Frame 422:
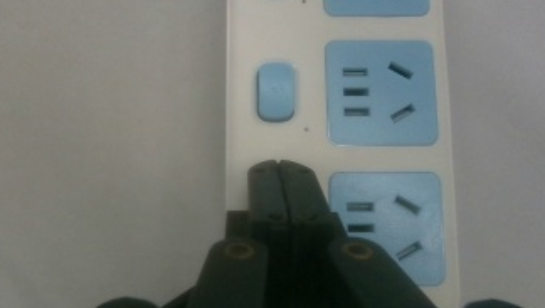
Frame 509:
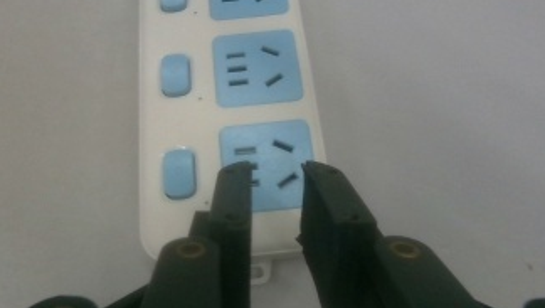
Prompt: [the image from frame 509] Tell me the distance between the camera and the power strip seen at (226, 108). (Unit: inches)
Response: 5.7 inches

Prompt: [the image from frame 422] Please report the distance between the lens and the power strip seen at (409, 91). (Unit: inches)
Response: 4.7 inches

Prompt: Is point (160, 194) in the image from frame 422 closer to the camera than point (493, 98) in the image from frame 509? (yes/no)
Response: yes

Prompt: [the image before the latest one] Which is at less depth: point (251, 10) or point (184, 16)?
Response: point (251, 10)

